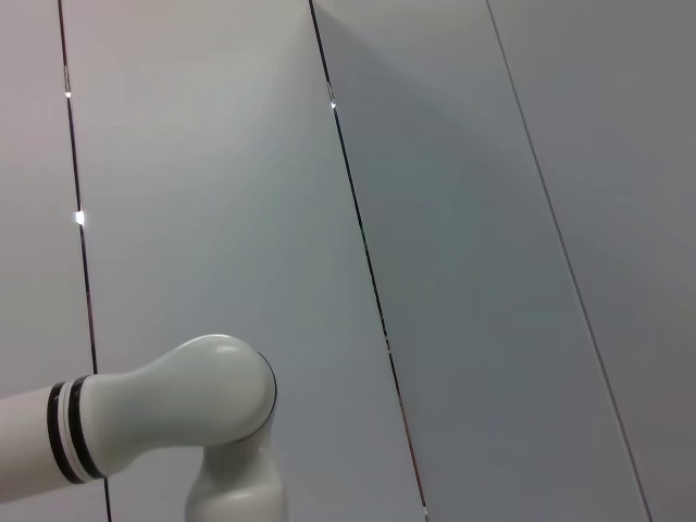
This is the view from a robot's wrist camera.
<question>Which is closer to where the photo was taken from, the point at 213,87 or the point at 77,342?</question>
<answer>The point at 77,342, by the look of it.</answer>
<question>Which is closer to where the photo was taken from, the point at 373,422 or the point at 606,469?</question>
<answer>The point at 606,469, by the look of it.</answer>
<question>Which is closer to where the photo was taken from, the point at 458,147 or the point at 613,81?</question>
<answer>The point at 613,81, by the look of it.</answer>
